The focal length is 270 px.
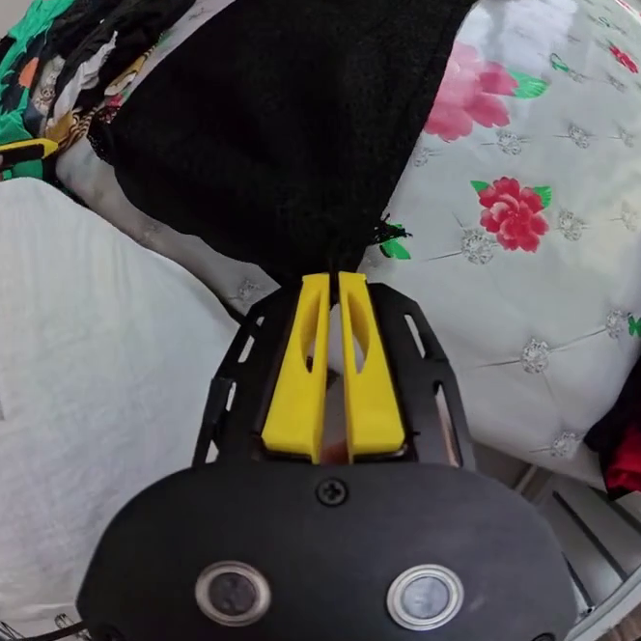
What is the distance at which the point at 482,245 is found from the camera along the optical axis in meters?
0.248

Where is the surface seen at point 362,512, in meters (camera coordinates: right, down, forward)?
(0.008, 0.038, 0.046)

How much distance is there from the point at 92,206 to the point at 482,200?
2.176ft

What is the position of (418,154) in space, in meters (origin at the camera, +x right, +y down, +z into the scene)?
(0.114, -0.188, 0.262)

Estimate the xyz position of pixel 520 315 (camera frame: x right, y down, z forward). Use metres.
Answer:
(0.207, 0.000, 0.237)

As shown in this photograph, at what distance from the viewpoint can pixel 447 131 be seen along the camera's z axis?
25.4 centimetres

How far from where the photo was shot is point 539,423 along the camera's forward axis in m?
0.235

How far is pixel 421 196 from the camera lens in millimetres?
263

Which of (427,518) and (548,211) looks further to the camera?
(548,211)

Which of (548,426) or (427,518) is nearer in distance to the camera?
(427,518)

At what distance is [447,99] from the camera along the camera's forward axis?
252 millimetres

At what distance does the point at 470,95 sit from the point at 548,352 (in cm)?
33.3

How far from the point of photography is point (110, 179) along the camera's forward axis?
1.225ft

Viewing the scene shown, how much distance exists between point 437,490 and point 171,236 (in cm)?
39.4

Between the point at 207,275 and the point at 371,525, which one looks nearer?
the point at 371,525

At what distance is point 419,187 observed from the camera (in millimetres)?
264

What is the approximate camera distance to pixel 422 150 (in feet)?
0.857

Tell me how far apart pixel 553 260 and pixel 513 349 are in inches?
4.39

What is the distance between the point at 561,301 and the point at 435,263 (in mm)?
153

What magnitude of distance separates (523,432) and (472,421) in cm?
6.9

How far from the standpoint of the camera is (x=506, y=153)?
9.33 inches
